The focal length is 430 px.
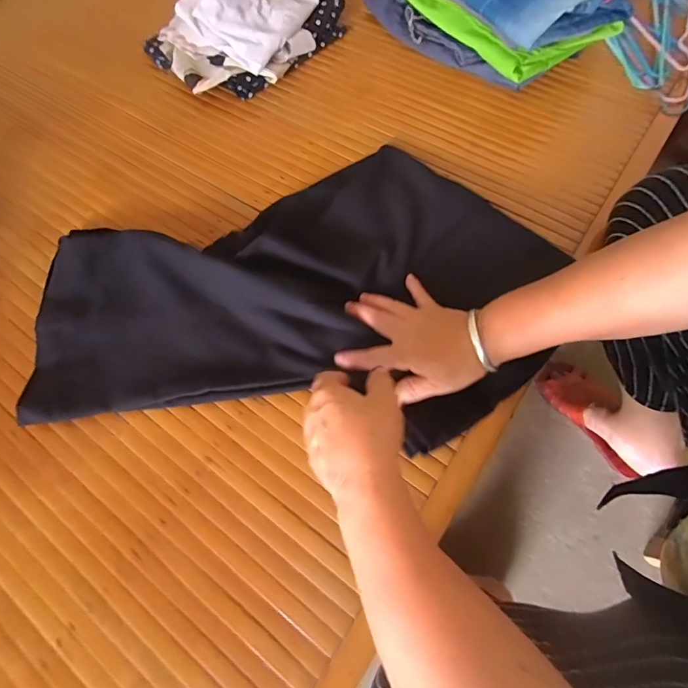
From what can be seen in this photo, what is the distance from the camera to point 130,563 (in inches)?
15.53

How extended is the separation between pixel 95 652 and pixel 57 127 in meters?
0.673

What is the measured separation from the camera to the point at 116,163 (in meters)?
0.590

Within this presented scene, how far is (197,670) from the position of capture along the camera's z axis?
366 mm

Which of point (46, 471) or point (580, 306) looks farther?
point (46, 471)

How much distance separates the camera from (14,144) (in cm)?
61.6

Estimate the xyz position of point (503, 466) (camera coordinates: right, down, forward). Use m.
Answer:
(0.258, 0.197, 0.709)

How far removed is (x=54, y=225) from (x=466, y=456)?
56.8cm

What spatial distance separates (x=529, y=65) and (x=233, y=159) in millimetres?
430

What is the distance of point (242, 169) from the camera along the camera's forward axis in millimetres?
572

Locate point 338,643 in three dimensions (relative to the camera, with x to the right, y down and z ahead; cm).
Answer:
(-0.4, 24.4, 36.6)

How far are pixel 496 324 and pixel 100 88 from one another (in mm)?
719

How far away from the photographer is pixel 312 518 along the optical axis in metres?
0.403

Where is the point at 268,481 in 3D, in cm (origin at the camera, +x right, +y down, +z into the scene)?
(-7.2, 13.0, 41.7)

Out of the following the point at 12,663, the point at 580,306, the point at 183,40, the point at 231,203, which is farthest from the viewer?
the point at 183,40

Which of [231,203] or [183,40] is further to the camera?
[183,40]

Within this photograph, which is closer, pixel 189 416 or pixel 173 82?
pixel 189 416

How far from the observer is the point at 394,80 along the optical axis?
0.629 meters

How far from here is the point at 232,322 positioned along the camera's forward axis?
47.6 cm

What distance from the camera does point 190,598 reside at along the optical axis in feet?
1.263

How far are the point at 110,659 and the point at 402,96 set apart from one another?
728mm

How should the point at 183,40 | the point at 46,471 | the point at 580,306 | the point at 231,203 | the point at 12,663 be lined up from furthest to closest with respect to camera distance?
the point at 183,40, the point at 231,203, the point at 46,471, the point at 12,663, the point at 580,306

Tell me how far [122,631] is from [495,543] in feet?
1.653
